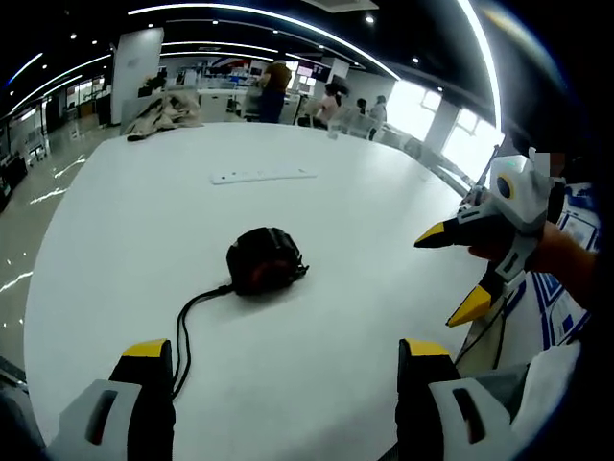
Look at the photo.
**Question:** Has the spot at pixel [158, 252] got more than 20 inches of space between it and the camera? (Y/N)
**Answer:** N.

**Question:** Has the spot at pixel [276, 121] got more than 70 inches of space between it and the camera? (Y/N)
**Answer:** Y.

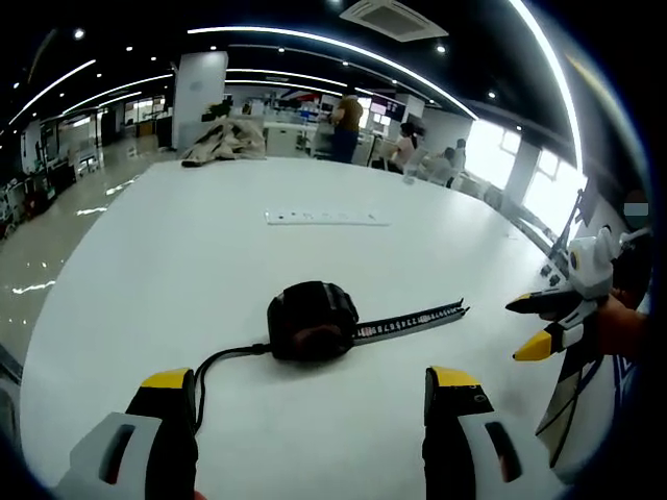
**Question:** Has the spot at pixel [375, 124] got more than 310 inches of space between it and the camera? (Y/N)
**Answer:** N.

**Question:** Has the spot at pixel [164, 238] got more than 9 inches of space between it and the camera? (Y/N)
**Answer:** Y.

